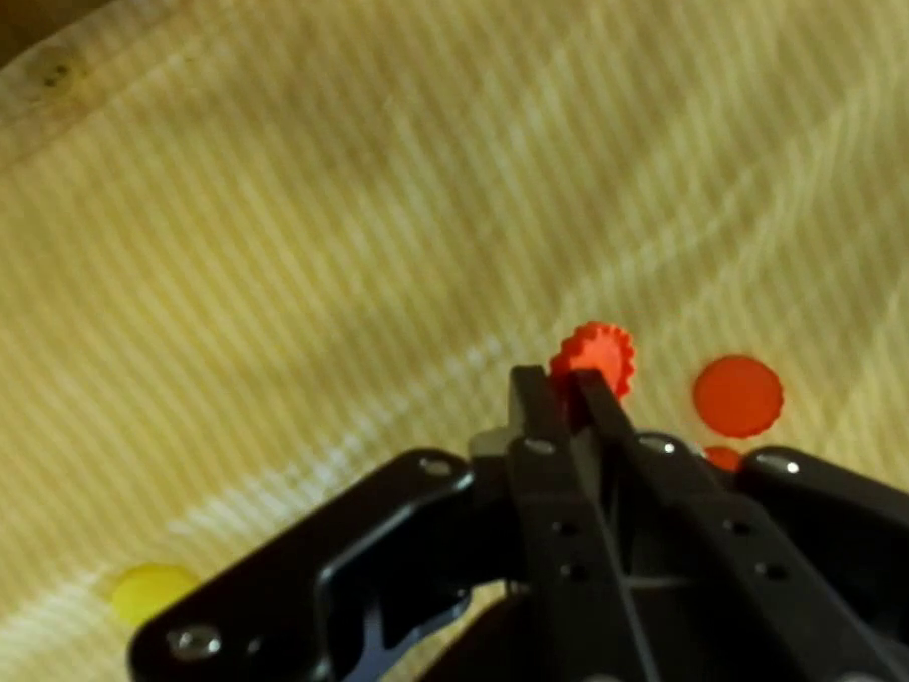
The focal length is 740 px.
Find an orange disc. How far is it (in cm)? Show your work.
Location: (734, 387)
Edge pixels: (708, 366), (769, 427)
Apparent size = √((769 - 708)² + (427 - 366)²) = 86 px
True size ≈ 3.4 cm
Depth = focal length · true size / apparent size = 740 · 3.4 / 86 = 29.3 cm
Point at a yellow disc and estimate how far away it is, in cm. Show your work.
Location: (156, 585)
Edge pixels: (116, 611), (180, 566)
Apparent size = √((180 - 116)² + (611 - 566)²) = 78 px
True size ≈ 3.0 cm
Depth = focal length · true size / apparent size = 740 · 3.0 / 78 = 28.5 cm
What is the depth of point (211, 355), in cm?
25.9
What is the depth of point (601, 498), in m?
0.14
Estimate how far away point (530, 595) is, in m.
0.09
